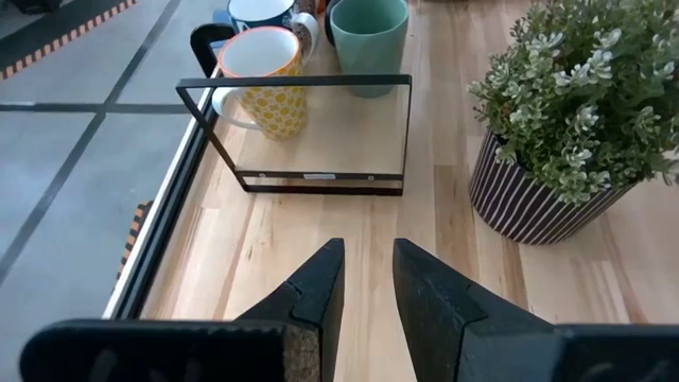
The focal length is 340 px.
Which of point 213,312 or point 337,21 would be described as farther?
point 337,21

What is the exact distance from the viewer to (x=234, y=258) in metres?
0.403

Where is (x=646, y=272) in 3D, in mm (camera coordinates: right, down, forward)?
(307, 78, 342)

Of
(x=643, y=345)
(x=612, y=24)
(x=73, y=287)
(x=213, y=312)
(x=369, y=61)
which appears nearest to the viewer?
(x=643, y=345)

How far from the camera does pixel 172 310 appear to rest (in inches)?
14.84

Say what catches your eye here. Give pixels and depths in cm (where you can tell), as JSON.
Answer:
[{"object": "green mug", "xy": [369, 31]}, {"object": "yellow patterned mug", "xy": [278, 109], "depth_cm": 38.0}]

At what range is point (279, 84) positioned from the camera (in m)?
0.289

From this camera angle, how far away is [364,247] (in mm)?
392

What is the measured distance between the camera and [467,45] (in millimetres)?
558

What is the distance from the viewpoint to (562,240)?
0.364 metres

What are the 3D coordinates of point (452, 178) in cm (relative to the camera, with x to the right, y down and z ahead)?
(13.7, -1.9, 42.7)

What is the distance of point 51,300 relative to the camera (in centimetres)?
135.2

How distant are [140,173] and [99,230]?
0.319 metres

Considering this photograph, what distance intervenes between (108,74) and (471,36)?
233.5cm

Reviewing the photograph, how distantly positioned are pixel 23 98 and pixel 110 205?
1207 mm

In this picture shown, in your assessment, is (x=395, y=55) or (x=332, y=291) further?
(x=395, y=55)

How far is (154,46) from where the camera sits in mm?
2246

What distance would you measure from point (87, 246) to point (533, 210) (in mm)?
1734
